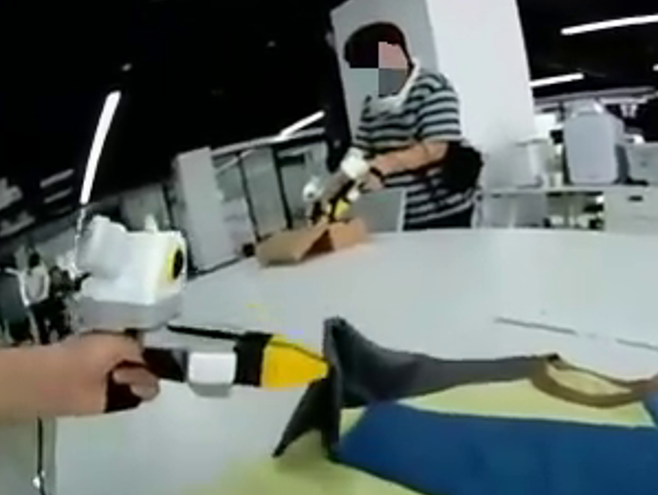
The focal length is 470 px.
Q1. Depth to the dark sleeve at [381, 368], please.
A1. 0.455 meters.

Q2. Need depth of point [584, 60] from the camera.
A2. 5.072 meters.

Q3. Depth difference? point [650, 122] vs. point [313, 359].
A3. 1.638 meters.

